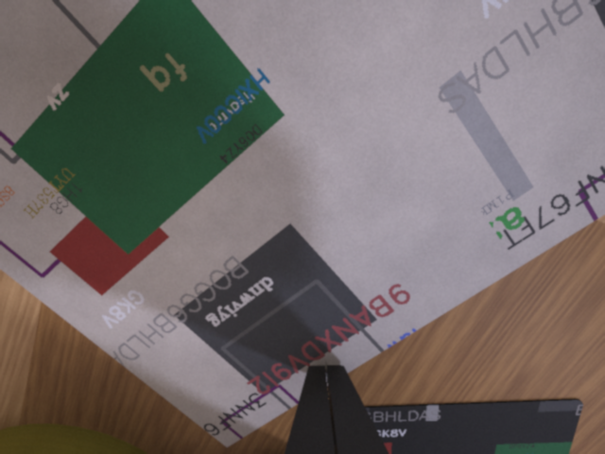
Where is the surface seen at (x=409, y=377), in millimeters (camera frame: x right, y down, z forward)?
(40, 56, 131)

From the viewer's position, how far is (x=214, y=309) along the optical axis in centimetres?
12.2

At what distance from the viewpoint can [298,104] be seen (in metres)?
0.097

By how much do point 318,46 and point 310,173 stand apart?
0.033 metres

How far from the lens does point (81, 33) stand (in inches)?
3.60

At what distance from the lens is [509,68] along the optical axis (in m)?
0.093

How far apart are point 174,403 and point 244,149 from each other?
0.338 feet

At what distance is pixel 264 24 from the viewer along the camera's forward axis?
0.090 meters

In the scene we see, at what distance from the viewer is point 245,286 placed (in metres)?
0.118

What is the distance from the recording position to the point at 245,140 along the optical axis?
10.1cm

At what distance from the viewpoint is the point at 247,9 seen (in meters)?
0.089

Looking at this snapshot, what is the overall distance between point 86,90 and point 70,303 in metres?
0.071

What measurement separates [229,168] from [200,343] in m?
0.065

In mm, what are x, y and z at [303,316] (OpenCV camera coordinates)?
(0, 31, 122)

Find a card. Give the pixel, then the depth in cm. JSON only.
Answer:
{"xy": [478, 427], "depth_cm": 13.9}
